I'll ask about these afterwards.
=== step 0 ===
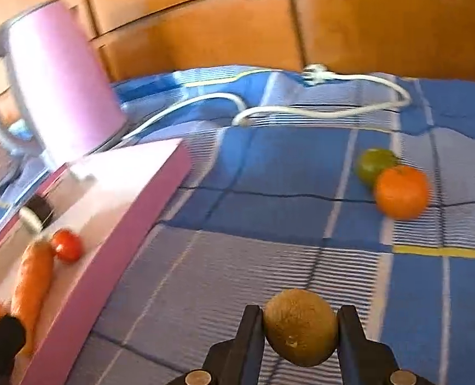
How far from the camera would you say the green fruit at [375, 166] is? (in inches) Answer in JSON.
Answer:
{"estimate_in": 9.1}
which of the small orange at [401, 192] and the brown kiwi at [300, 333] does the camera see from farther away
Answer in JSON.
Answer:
{"estimate": "small orange"}
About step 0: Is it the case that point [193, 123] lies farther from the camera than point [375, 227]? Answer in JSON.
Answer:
{"estimate": true}
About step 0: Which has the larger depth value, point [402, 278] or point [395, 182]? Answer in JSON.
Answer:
{"estimate": "point [395, 182]"}
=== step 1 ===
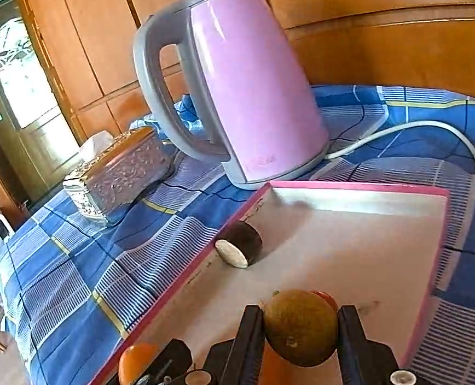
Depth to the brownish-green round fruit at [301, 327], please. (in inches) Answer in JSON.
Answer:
{"estimate_in": 4.0}
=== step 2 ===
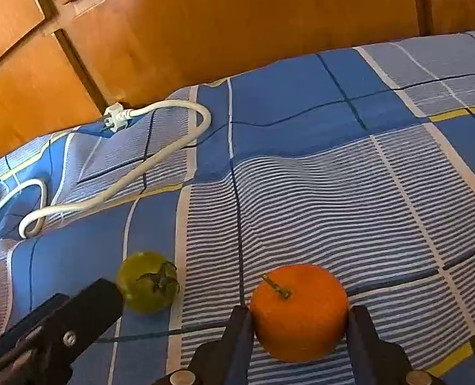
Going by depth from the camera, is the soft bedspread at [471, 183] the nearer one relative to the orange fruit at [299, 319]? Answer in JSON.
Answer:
{"estimate": false}
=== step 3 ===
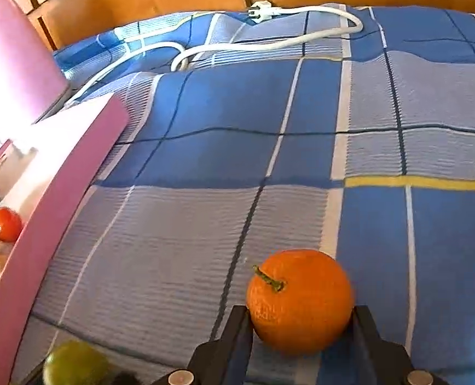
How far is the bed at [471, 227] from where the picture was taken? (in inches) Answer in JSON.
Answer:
{"estimate_in": 5.1}
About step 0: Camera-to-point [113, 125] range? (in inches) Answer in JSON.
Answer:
{"estimate_in": 18.0}
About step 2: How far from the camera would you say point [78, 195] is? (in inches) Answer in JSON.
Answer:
{"estimate_in": 11.2}
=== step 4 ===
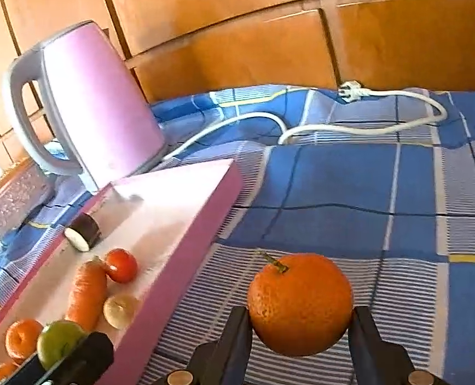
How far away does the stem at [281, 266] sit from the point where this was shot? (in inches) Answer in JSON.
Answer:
{"estimate_in": 4.4}
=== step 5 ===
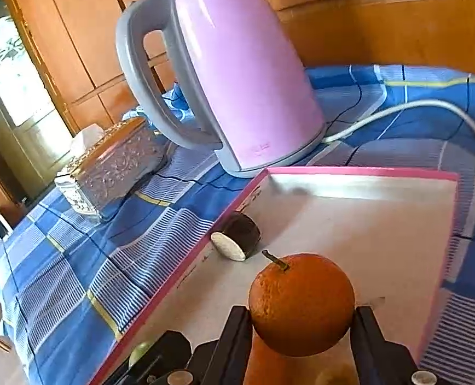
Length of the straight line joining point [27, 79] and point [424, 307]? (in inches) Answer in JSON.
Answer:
{"estimate_in": 175.7}
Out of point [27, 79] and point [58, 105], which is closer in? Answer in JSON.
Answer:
{"estimate": "point [58, 105]"}
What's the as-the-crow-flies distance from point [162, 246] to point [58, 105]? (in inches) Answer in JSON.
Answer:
{"estimate_in": 104.3}
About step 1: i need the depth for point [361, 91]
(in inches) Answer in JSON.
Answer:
{"estimate_in": 18.3}
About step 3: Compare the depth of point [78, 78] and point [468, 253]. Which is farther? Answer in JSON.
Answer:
{"estimate": "point [78, 78]"}
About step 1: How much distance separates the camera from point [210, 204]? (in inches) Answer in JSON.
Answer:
{"estimate_in": 17.1}
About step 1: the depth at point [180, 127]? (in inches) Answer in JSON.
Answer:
{"estimate_in": 13.9}
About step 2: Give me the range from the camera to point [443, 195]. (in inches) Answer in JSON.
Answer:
{"estimate_in": 6.0}
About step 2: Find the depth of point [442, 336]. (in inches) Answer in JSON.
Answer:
{"estimate_in": 4.1}
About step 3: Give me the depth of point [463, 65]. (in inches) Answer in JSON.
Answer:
{"estimate_in": 9.0}
